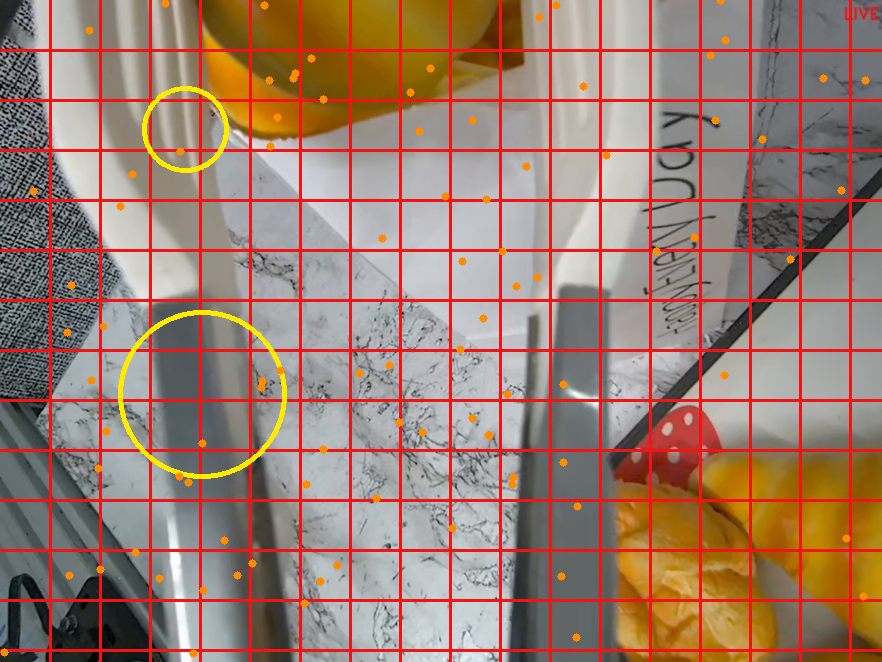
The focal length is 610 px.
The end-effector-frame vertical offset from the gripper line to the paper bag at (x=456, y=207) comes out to 0.034m up.
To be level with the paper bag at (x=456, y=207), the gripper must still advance 0.091m.
